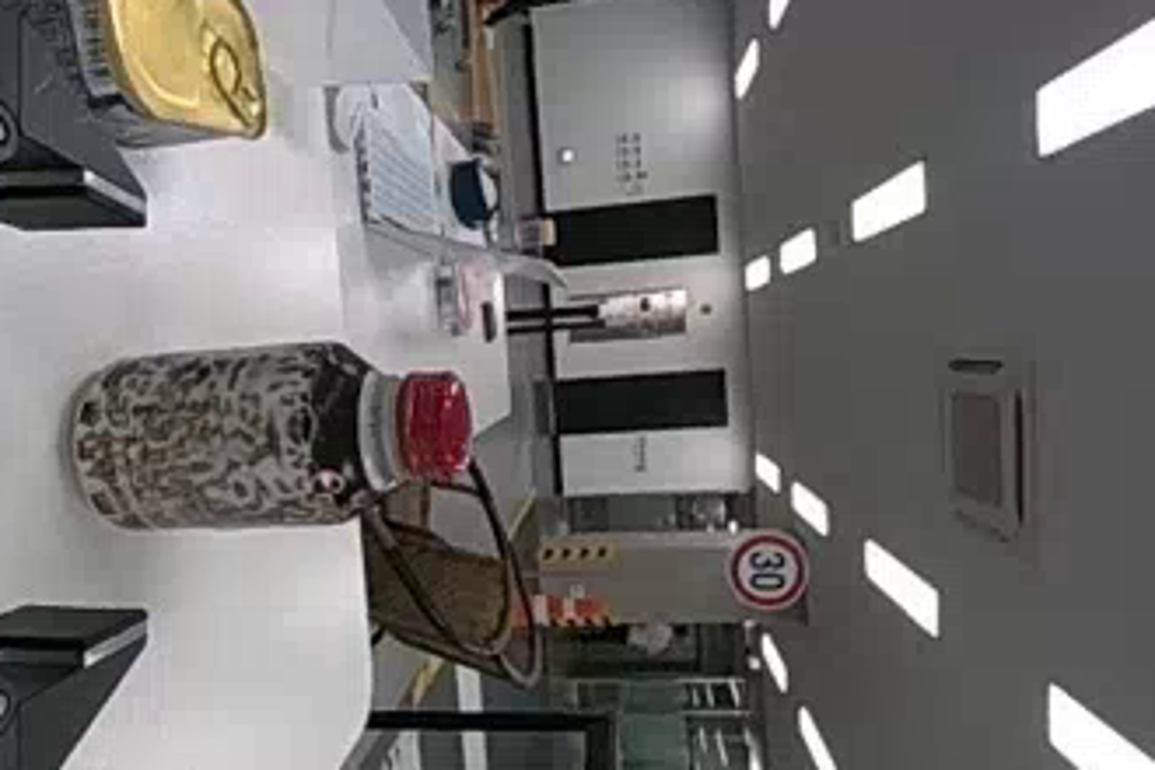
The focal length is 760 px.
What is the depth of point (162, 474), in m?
0.254
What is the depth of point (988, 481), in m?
3.378
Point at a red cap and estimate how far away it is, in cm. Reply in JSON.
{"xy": [435, 428], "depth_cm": 25.5}
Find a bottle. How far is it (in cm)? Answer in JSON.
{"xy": [232, 439], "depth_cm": 24.7}
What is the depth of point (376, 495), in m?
0.267
